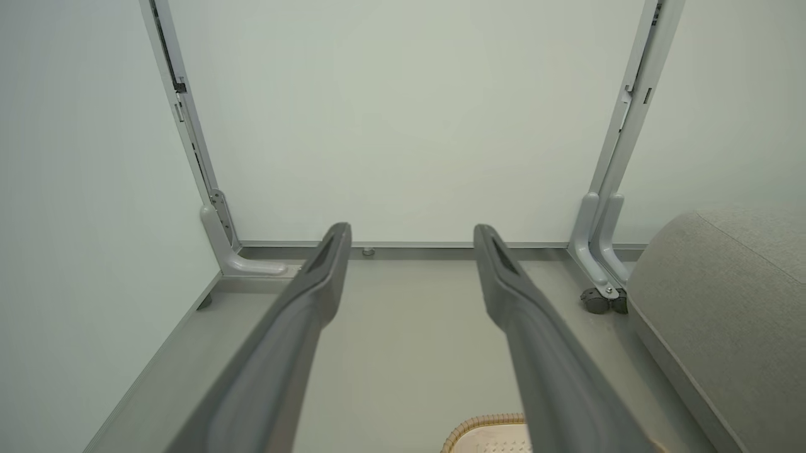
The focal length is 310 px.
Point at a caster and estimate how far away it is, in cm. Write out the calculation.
Position in the image: (597, 302)
Edge pixels: (583, 291), (605, 312)
Span in pixels = sqrt((605 - 583)**2 + (312 - 291)**2) = 30 px
True span ~ 6.9 cm
Depth = focal length * true span / span in pixels = 310 * 6.9 / 30 = 71.3 cm
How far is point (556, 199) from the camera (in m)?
0.804
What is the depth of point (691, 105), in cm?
68.2
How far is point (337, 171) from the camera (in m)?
0.759
